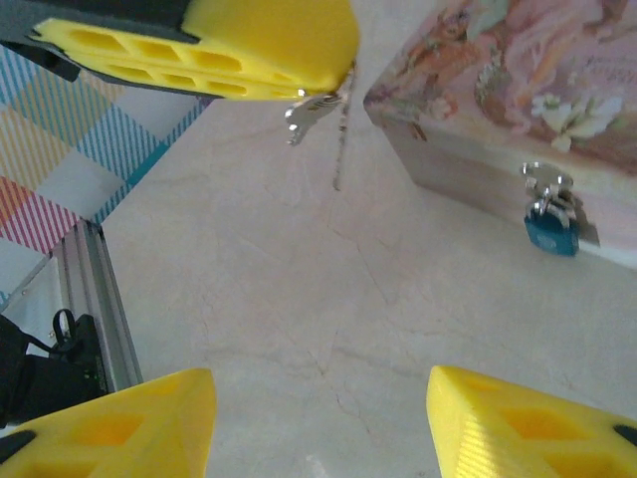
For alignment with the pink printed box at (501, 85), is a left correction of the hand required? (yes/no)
no

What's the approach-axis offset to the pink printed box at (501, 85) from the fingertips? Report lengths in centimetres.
about 14.8 cm

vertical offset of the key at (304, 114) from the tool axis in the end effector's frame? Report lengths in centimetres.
up 5.7 cm

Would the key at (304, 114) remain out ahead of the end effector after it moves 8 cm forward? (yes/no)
no

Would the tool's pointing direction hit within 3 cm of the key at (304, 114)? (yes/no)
no

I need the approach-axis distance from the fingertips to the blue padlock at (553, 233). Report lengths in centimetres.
about 11.4 cm

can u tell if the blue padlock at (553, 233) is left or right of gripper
right

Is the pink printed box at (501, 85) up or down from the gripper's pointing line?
up

